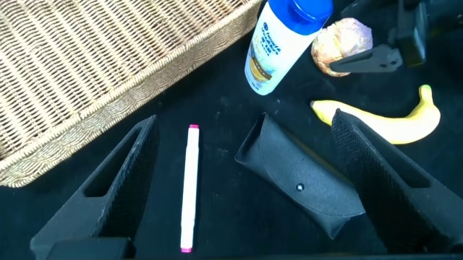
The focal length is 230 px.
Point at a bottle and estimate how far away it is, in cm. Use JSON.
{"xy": [293, 19], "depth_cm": 18.1}
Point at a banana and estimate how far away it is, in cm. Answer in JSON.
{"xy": [402, 130], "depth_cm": 30.3}
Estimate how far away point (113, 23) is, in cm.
32.1
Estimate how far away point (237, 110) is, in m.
0.32
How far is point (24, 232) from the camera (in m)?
0.27
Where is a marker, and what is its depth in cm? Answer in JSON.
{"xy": [190, 180], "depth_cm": 28.8}
